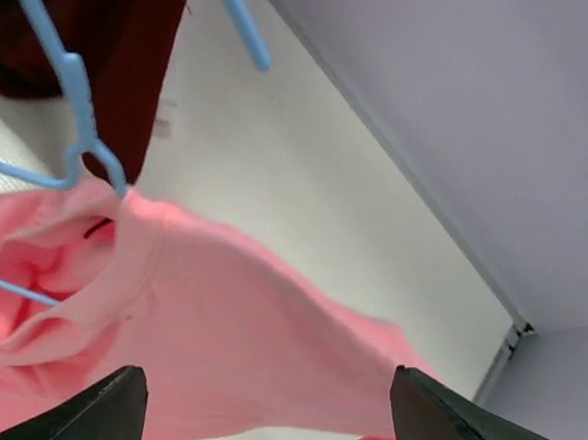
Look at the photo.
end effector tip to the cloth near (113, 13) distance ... 301 mm.
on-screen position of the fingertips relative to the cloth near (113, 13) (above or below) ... Below.
